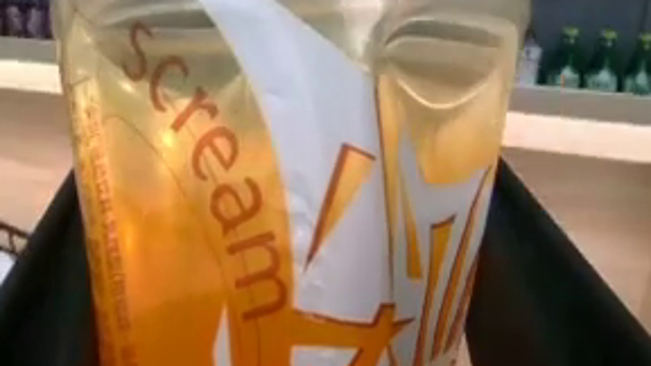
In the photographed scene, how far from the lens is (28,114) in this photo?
1.842ft

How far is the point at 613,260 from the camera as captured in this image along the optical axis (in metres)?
0.488

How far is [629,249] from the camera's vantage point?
1.585 ft

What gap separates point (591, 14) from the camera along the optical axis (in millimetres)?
1864

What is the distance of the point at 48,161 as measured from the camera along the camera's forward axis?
1.865 feet

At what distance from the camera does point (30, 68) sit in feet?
1.584
